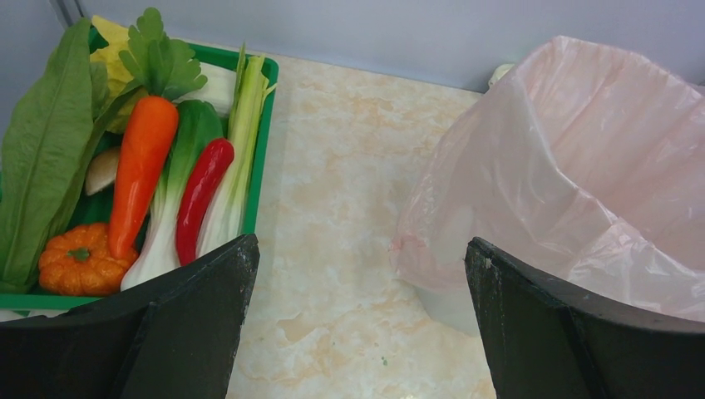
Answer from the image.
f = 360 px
> If you measured the carrot at (x=153, y=124) with a tape, what would you get along its longest side?
A. 0.058 meters B. 0.097 meters C. 0.271 meters D. 0.162 meters
D
> Say which is more distant from the camera: the green tray or the small orange pumpkin.
A. the green tray B. the small orange pumpkin
A
